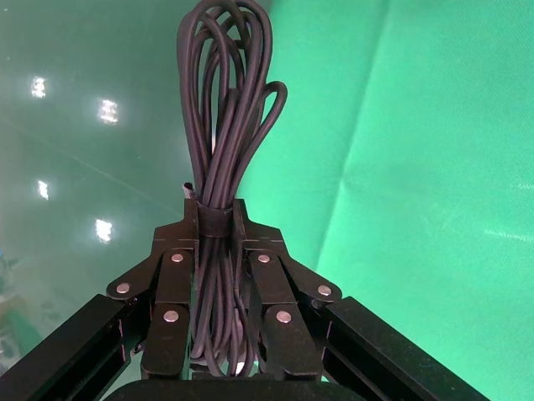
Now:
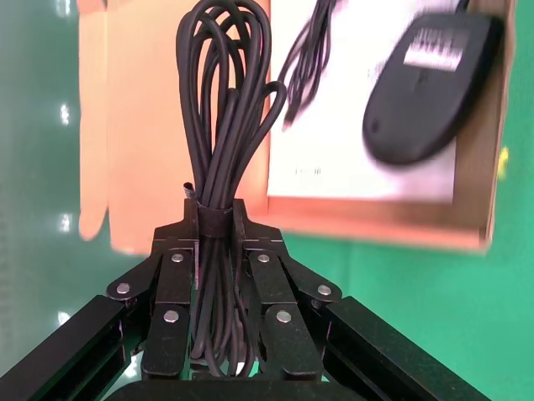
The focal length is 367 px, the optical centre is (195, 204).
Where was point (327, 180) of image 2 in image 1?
out of view
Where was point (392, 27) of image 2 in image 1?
out of view
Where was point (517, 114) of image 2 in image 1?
out of view
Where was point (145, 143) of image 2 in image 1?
out of view
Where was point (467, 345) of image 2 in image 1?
[508, 21]
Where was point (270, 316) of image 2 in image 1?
on the gripper
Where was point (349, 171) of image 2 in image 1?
out of view
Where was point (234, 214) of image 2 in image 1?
on the gripper
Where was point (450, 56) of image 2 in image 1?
out of view
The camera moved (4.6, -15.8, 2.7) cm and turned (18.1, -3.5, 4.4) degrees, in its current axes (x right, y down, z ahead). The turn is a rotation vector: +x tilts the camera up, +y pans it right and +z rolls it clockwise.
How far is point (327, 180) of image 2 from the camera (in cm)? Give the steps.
Same point in image 1: out of view, so can't triangulate
Depth by eye ≈ 29.7 cm
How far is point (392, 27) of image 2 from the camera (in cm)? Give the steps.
Same point in image 1: out of view, so can't triangulate
Depth by eye ≈ 25.8 cm
